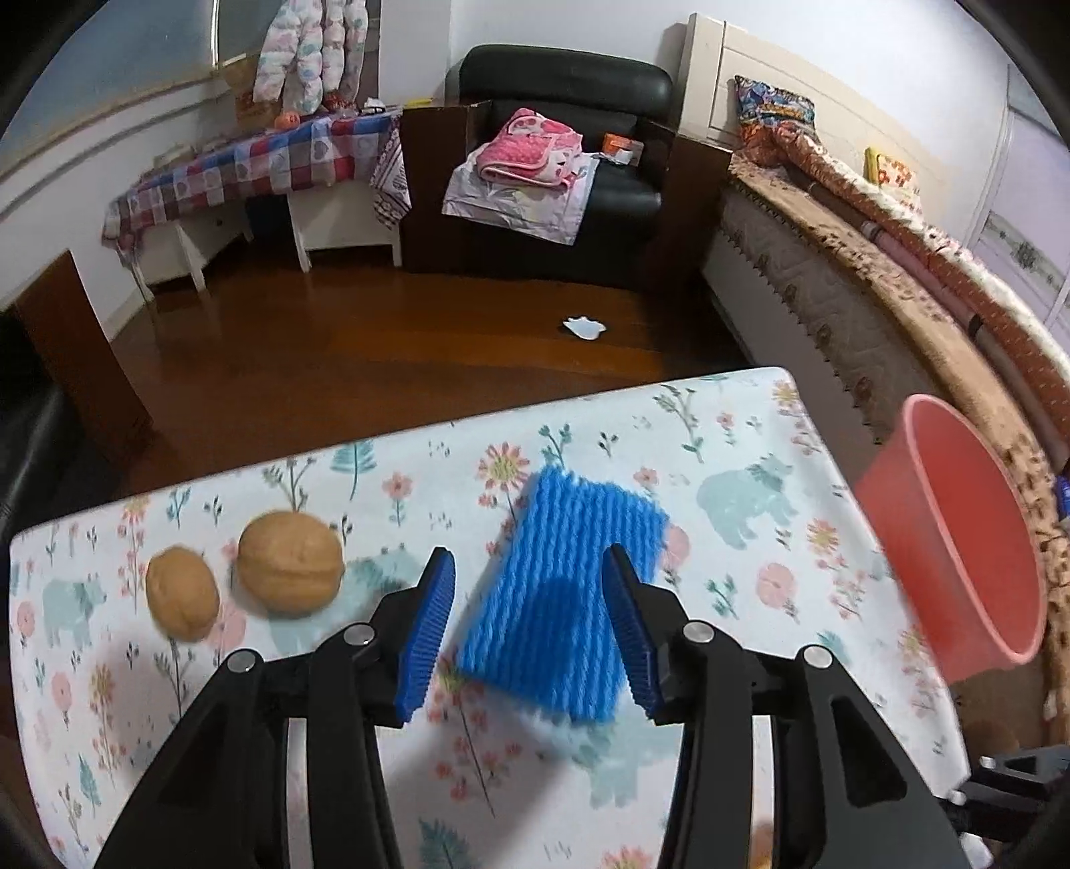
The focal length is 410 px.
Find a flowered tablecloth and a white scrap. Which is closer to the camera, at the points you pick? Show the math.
Flowered tablecloth: at (768, 601), depth: about 14.9 cm
White scrap: at (584, 328), depth: about 106.7 cm
Comparison: 14.9 < 106.7
Closer to the camera: flowered tablecloth
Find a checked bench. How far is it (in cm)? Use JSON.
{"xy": [254, 167], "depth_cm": 80.8}
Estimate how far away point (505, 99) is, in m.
1.070
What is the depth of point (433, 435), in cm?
17.2
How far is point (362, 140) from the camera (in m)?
0.835
